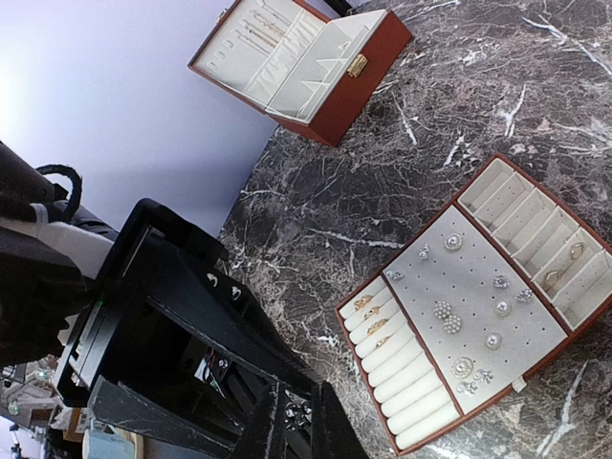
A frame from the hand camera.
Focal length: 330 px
Prompt: Depth comparison between point <93, 105> and point <347, 75>: which is farther?
Response: point <93, 105>

Prompt: is point <351, 400> more distant from the lens than point <283, 70>
Response: nope

Prompt: Give me the depth of point <105, 410>. Answer in cm. Number only.
Response: 9.9

Prompt: Say whether point <268, 27> is located less than 100 cm from the camera that shot this.
Response: yep

Prompt: Can you measure point <351, 400> to point <283, 70>, in cm? Number only.
Response: 54.7

Prompt: Would you say point <540, 160> lies more than 40 cm from where the camera is?
Response: nope

Prompt: Give the 3D distance separating point <347, 75> and point <268, 27>. Answer in cm. Number only.
Response: 23.5

Prompt: Say how far point <93, 105> is from point <540, 160>. Answer in cm. Number only.
Response: 67.2

